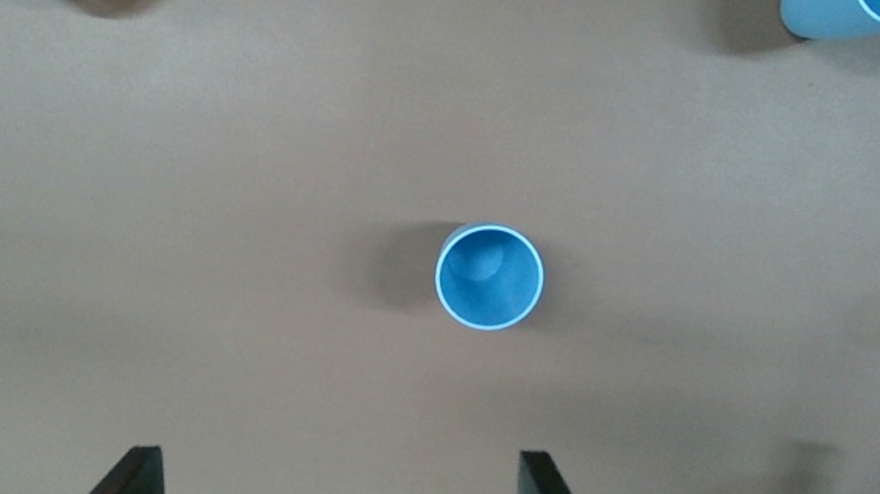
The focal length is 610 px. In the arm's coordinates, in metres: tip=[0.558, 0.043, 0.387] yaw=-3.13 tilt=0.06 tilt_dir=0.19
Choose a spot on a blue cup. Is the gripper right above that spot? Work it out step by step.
Blue cup: pixel (487, 273)
Spot straight below the gripper: (394, 256)
Gap right in the picture ~ 0.085 m
Gap up in the picture ~ -0.014 m
Picture right, in the arm's axes = (cos(yaw), sin(yaw)) = (cos(-3.13), sin(-3.13)) = (-1.000, -0.012)
Picture up, in the arm's axes = (-sin(yaw), cos(yaw)) = (0.012, -1.000)
Move = gap right * picture right + gap up * picture up = 0.085 * (-1.000, -0.012) + (-0.014) * (0.012, -1.000) = (-0.085, 0.013) m
Goal = tip + move = (0.558, 0.043) + (-0.085, 0.013) = (0.473, 0.056) m
Distance to move = sqrt((-0.085)**2 + 0.013**2) = 0.086 m
Lined up (within 0.02 m)? 0.086 >= 0.02, so no
